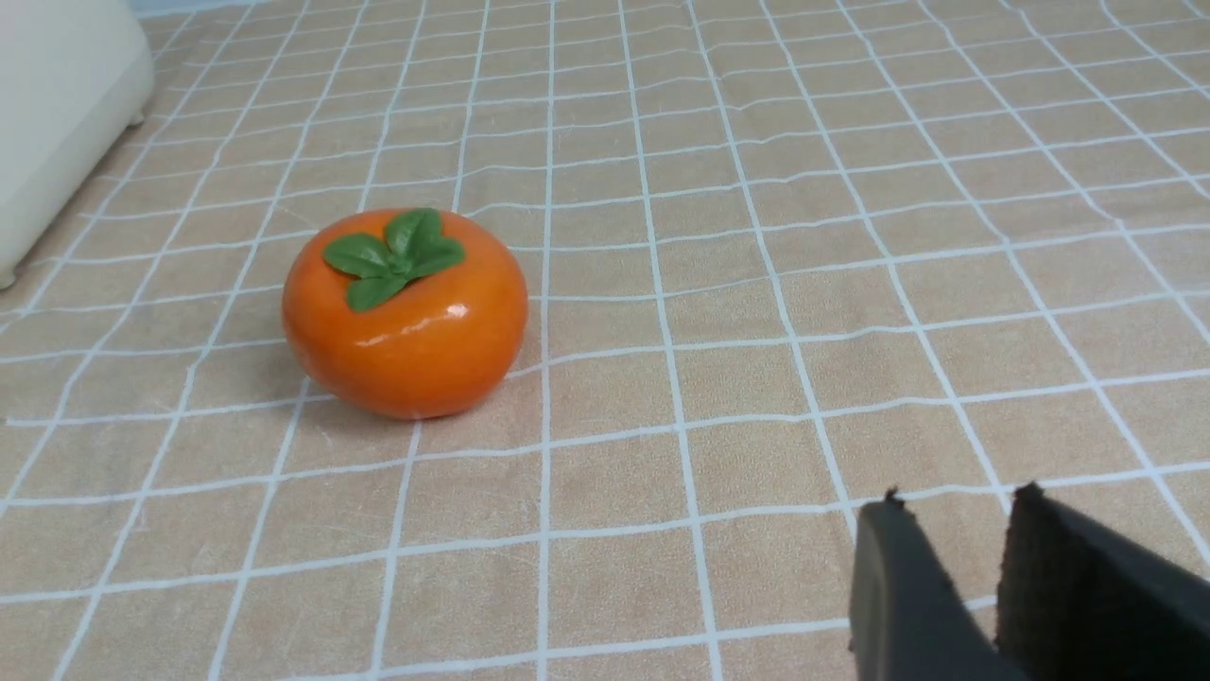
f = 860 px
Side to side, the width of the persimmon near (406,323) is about 3.3 in.
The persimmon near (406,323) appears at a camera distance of 11.1 in.
